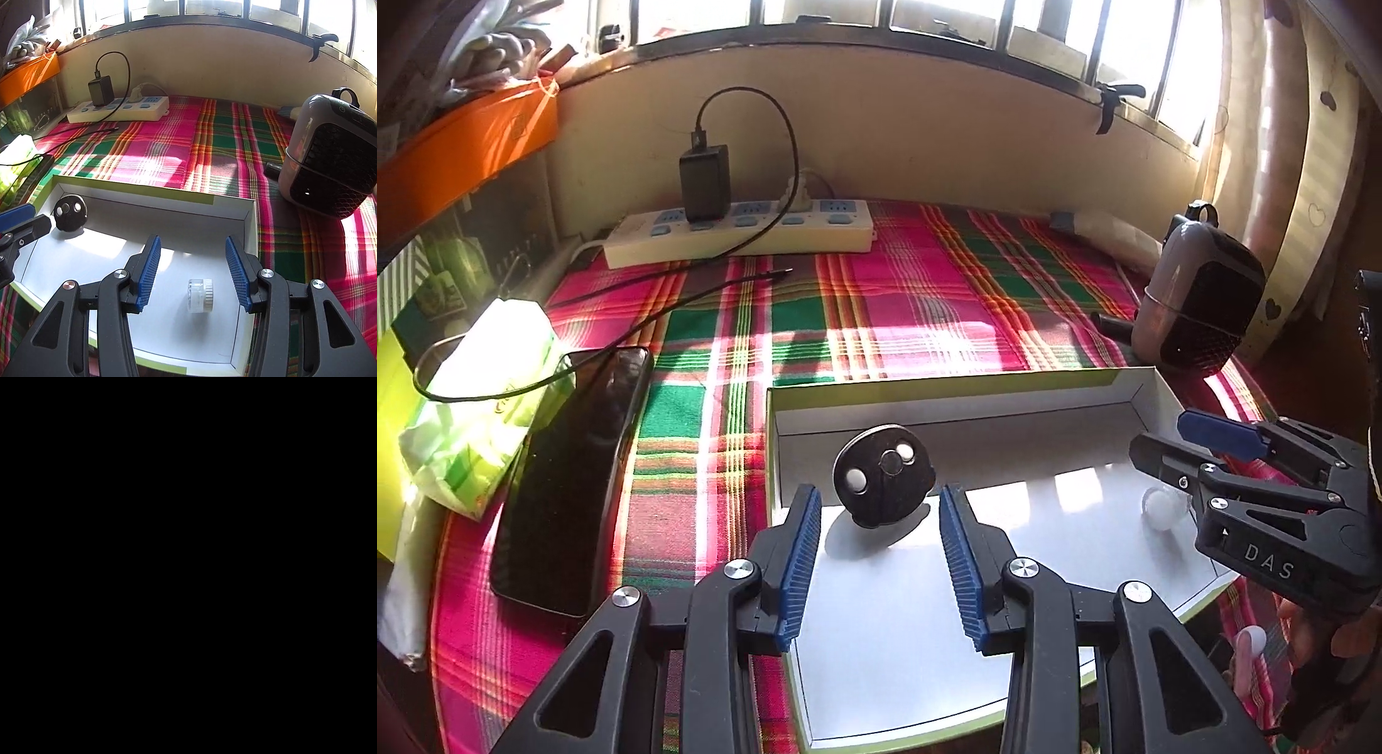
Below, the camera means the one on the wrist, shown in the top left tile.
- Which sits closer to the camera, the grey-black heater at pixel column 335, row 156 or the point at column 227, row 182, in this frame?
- That's the grey-black heater at pixel column 335, row 156.
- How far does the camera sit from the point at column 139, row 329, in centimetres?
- Somewhere near 11.0 centimetres.
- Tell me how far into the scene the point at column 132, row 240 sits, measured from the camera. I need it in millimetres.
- It's about 165 millimetres away.
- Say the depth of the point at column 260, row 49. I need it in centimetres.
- 28.1 centimetres.
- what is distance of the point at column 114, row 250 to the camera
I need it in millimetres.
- 157 millimetres, roughly.
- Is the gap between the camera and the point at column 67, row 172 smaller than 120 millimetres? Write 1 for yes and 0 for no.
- 0
